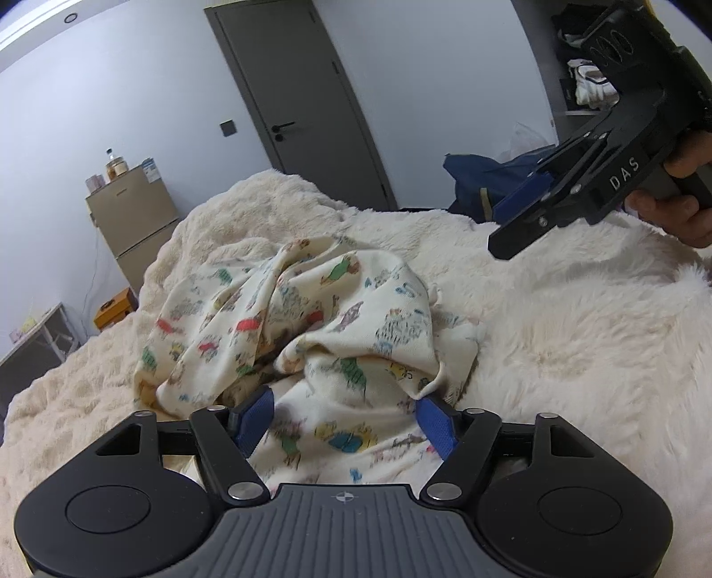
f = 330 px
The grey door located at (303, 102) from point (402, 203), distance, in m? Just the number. 1.04
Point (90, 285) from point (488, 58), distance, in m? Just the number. 2.42
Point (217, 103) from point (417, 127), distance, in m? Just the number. 1.24
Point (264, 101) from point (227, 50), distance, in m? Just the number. 0.46
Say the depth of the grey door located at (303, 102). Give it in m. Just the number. 1.85
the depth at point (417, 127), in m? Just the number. 1.84
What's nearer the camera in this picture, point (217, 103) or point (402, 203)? point (217, 103)
